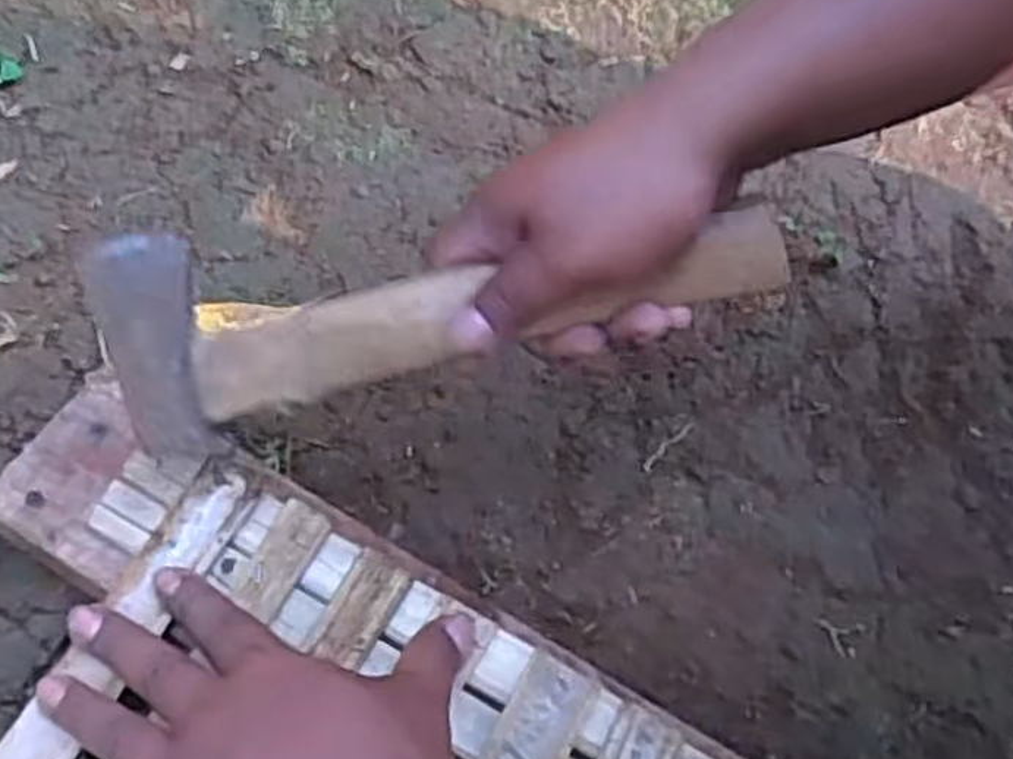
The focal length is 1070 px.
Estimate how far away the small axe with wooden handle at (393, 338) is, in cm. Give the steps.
Edge pixels: (85, 307), (789, 276)
Real size: about 28.1 cm
Apparent size = sqrt((789 - 85)^2 + (307 - 276)^2) = 705 px
Depth = focal length * real size / apparent size = 1070 * 28.1 / 705 = 42.6 cm
